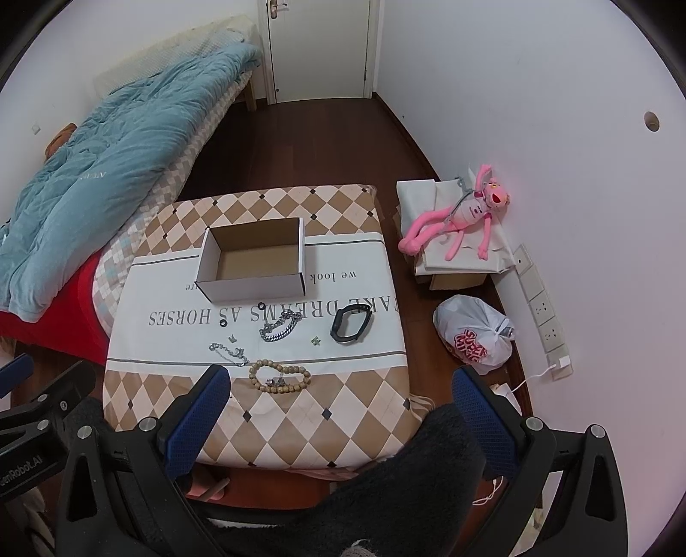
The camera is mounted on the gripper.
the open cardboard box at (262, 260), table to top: 0.069 m
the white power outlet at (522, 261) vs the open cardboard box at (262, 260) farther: the white power outlet
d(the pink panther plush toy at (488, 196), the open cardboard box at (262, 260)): 0.719 m
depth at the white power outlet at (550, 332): 0.600 m
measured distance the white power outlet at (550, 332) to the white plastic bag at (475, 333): 0.251 m
